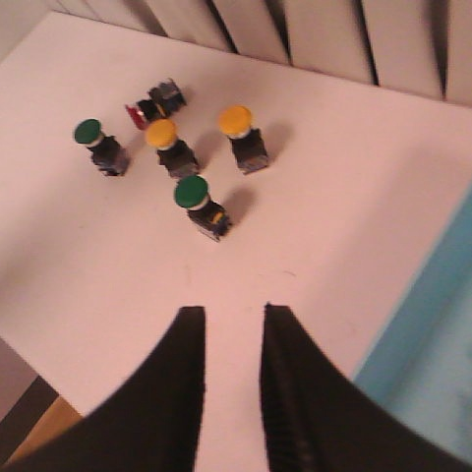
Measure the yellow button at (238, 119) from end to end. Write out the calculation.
Actual span ~ 3.8 cm
Edges: (218, 119), (251, 119)
Apparent span = 251 - 218 = 33 px
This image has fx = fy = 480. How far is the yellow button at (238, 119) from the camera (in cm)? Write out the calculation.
Depth = focal length * actual span / apparent span = 480 * 3.8 / 33 = 55.3 cm
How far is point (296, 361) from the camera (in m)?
0.086
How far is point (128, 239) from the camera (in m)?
0.593
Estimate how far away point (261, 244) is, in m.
0.531
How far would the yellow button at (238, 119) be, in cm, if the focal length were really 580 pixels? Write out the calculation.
Depth = focal length * actual span / apparent span = 580 * 3.8 / 33 = 66.8 cm
